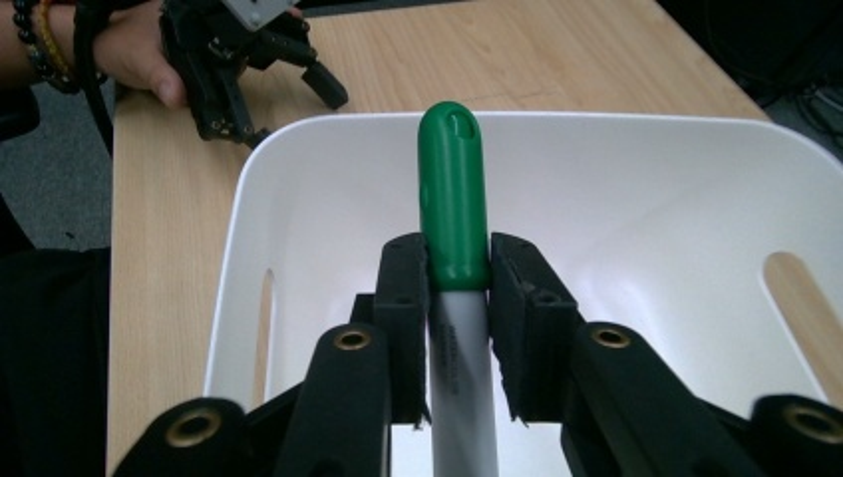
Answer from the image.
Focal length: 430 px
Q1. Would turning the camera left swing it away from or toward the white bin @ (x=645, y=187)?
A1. away from

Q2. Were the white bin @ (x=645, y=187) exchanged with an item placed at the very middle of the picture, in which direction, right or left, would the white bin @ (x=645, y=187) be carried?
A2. left

